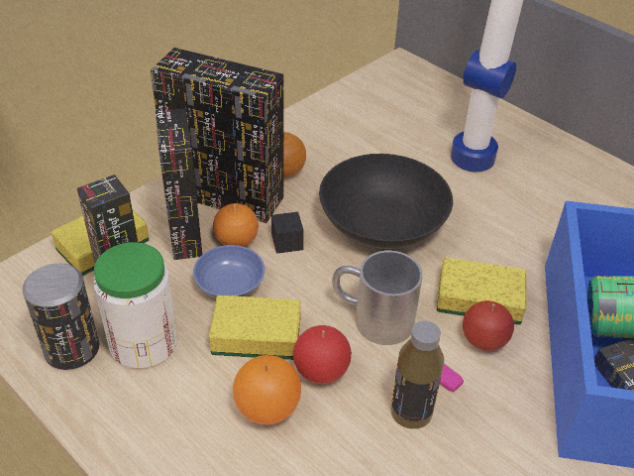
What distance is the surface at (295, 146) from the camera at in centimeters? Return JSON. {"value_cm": 119.4}
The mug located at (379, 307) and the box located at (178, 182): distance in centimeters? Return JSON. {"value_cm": 29.5}
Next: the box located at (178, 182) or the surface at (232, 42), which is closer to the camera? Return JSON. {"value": "box located at (178, 182)"}
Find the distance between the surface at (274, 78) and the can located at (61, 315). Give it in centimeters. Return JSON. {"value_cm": 39.9}
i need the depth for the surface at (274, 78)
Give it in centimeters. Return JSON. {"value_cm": 104.1}
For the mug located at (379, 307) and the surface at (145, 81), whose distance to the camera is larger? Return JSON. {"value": "surface at (145, 81)"}
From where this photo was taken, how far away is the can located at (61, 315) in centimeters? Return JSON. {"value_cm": 89.3}
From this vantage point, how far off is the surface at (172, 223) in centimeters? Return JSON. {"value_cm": 105.2}
